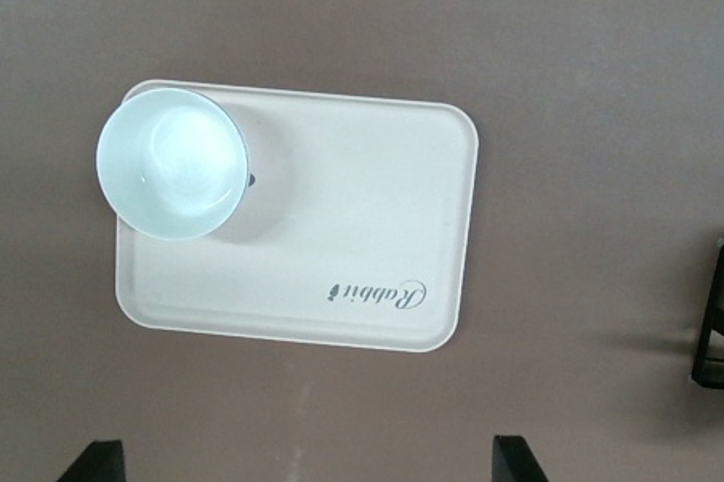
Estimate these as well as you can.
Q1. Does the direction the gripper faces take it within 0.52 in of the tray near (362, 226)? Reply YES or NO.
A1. NO

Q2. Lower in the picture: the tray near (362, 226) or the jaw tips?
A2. The jaw tips are lower in the picture.

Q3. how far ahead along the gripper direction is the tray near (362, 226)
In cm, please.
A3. Along the gripper's pointing direction, the tray near (362, 226) lies ahead of the fingertips by 38.5 cm.

